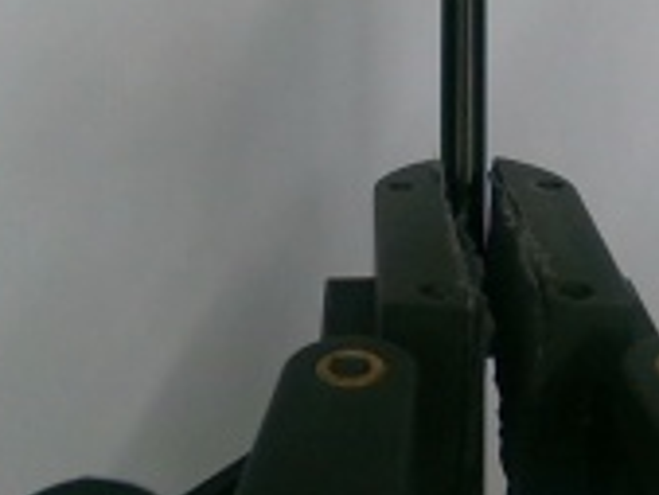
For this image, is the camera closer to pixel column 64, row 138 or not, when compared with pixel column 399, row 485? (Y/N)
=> N
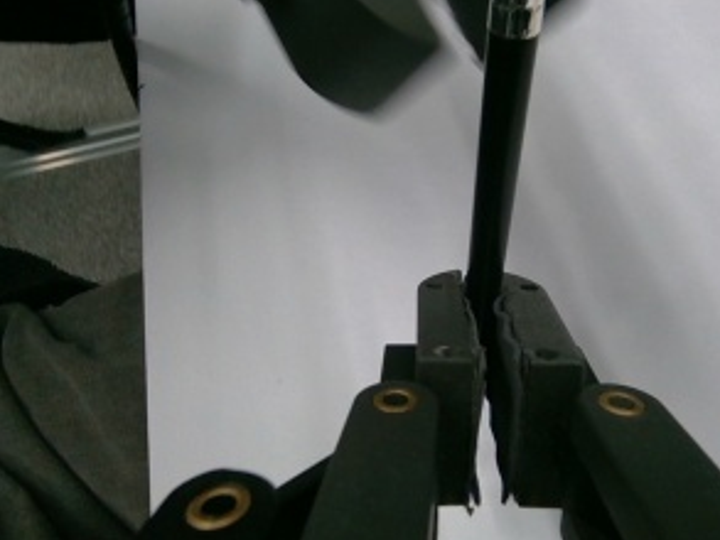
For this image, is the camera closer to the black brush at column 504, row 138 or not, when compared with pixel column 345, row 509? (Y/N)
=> N
